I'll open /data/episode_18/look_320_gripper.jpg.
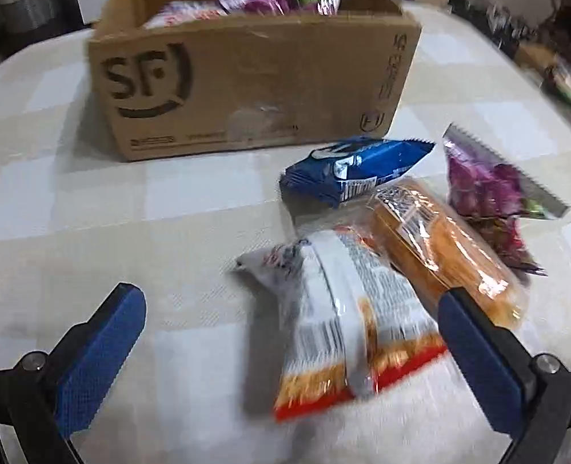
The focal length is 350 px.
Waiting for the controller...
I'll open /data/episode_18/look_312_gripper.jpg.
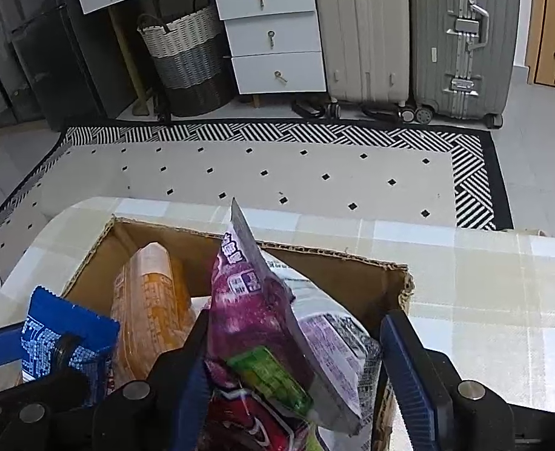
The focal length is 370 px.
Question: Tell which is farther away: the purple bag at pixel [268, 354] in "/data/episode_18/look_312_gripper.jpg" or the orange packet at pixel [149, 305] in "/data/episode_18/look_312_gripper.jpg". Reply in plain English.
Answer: The orange packet is farther.

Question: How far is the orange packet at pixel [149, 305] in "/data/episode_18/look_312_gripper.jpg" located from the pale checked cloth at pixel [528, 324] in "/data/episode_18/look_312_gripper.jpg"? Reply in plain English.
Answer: 26.3 cm or so.

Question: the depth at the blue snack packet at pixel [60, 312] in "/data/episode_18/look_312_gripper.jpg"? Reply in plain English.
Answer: Looks like 16.3 cm.

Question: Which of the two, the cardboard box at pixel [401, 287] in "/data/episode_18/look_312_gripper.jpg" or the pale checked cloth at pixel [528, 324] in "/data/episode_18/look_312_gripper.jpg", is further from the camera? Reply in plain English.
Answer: The farther one is the pale checked cloth.

